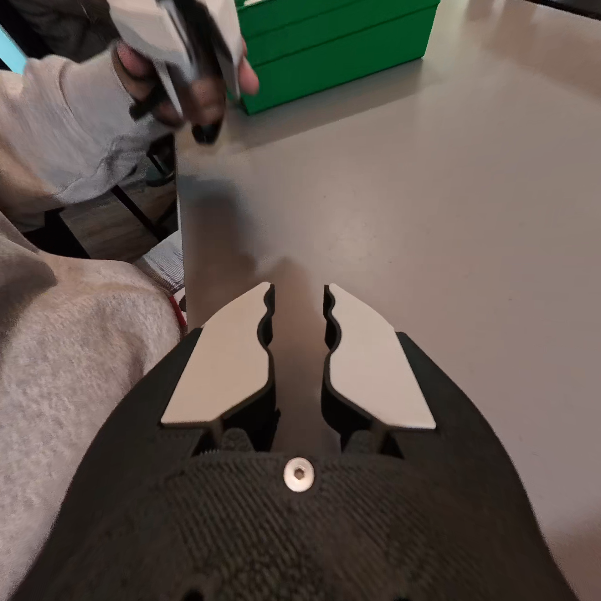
The z-distance from the camera to pixel <380, 408> is 6.8 centimeters.
Between pixel <119, 161> and pixel <233, 419>, the one that comes first in depth is pixel <233, 419>.
Pixel <380, 408> and pixel <359, 285> sit about 13.7 centimeters from each other.
The direct distance between pixel <118, 375> and pixel <132, 55> works out to 23.9 centimeters.
Between pixel <282, 16> and pixel <132, 55>, the more distant from the lens is pixel <282, 16>.
